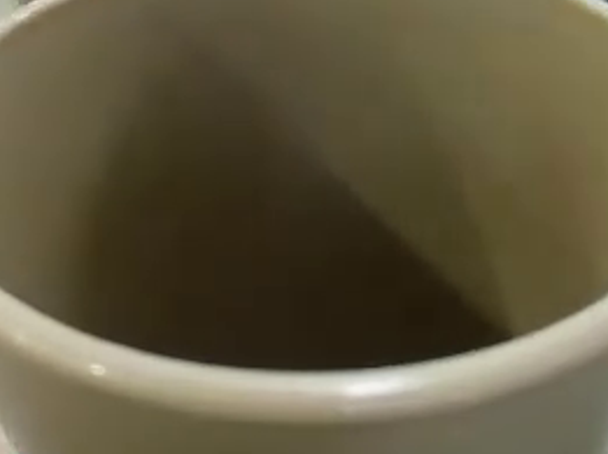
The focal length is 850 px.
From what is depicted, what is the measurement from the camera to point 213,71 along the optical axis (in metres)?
0.111

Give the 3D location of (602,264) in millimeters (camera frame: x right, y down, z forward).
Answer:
(36, 5, 99)

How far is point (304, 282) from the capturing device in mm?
135

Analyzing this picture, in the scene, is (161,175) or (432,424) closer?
(432,424)

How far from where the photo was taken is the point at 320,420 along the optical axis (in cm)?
5.3

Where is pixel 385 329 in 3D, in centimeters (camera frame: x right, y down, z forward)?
(1.3, 1.7, 13.9)

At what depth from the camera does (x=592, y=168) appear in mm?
97

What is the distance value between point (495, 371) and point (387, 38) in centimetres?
6.5

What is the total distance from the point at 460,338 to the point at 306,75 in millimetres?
50

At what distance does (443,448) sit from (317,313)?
0.083m

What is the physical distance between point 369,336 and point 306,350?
0.011m

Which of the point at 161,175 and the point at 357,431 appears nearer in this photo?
the point at 357,431

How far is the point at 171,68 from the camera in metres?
0.109

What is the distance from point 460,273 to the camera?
126mm

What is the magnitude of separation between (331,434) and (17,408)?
0.029 meters

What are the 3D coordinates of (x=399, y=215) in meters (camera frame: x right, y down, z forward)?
(0.014, -0.002, 0.126)

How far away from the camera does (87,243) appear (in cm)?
11.1

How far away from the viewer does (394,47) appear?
4.34 inches

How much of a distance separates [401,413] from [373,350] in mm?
90

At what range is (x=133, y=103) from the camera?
10.8 centimetres
